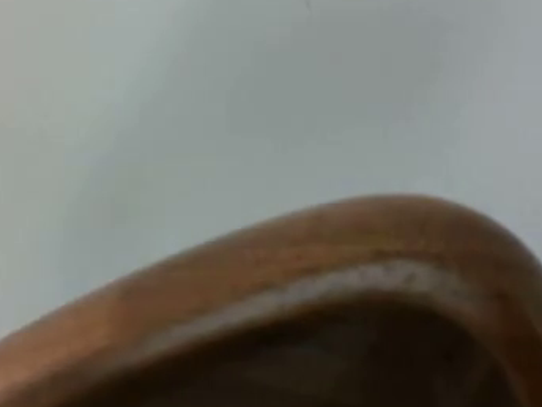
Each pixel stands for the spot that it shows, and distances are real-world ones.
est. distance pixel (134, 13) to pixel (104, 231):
8 centimetres.
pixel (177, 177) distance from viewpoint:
33 centimetres.
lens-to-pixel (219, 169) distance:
34 centimetres.
